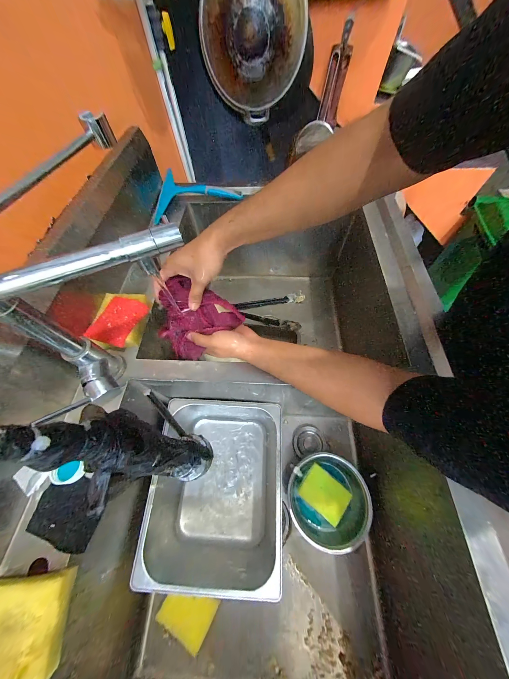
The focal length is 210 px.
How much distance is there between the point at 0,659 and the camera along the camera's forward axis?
8.53 inches

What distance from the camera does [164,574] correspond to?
38.9 centimetres

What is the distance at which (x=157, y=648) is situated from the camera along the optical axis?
0.454m

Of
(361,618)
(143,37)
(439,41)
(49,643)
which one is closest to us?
(49,643)

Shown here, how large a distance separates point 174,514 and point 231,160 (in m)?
1.377

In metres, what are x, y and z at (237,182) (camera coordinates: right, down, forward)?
(-0.091, -0.828, 1.125)

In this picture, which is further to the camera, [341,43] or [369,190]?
[341,43]

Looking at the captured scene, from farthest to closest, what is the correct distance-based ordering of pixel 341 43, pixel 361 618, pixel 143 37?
pixel 341 43, pixel 143 37, pixel 361 618

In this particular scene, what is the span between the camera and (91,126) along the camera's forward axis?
265 millimetres

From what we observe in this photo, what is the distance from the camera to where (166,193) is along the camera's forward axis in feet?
1.992

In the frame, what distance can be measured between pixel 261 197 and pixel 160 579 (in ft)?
2.116

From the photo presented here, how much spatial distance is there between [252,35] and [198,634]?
1.414 meters

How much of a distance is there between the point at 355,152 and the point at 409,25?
3.389 feet

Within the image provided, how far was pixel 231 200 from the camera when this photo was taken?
0.635 meters

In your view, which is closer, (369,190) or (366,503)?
(369,190)

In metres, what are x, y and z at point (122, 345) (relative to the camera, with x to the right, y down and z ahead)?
(-0.241, 0.012, 0.390)

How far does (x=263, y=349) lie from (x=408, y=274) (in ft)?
1.264

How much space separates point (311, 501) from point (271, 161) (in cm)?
136.7

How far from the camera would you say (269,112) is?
0.781 m

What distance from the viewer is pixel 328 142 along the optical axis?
0.848 feet

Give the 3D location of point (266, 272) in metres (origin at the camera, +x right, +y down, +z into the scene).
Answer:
(0.049, -0.278, 0.884)

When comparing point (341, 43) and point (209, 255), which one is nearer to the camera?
point (209, 255)

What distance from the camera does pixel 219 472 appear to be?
0.568 metres
